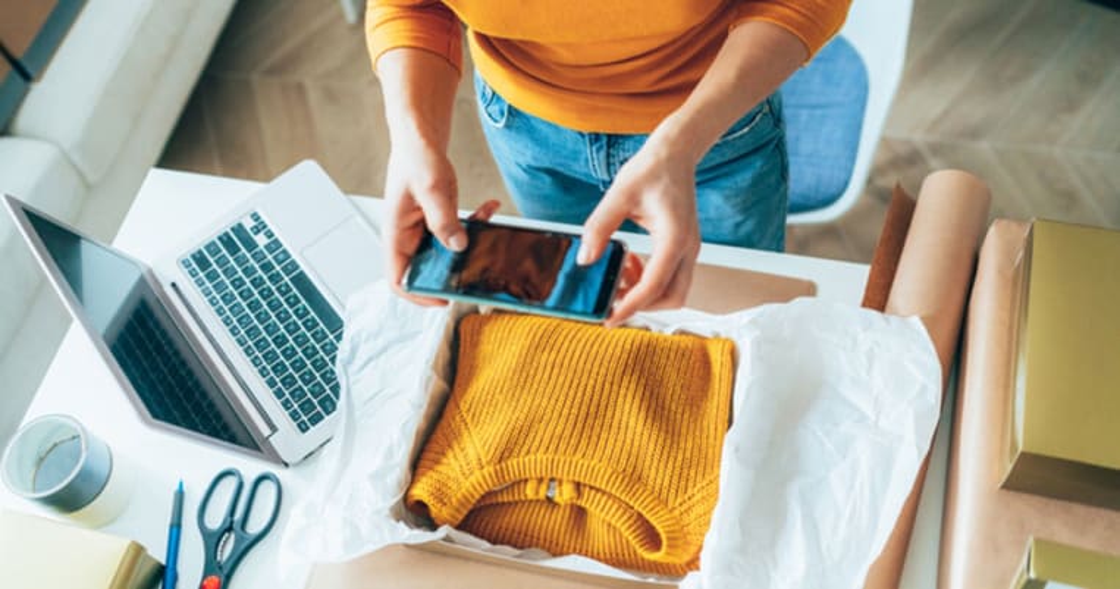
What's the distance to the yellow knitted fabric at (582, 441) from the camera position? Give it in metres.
about 1.031 m
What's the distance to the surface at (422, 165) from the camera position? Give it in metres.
about 1.052 m
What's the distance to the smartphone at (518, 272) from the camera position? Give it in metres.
about 1.038 m
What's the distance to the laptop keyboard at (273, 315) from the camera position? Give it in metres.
about 1.243 m
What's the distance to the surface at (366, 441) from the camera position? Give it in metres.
about 1.093 m
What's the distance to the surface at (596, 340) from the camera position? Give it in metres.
about 1.093 m
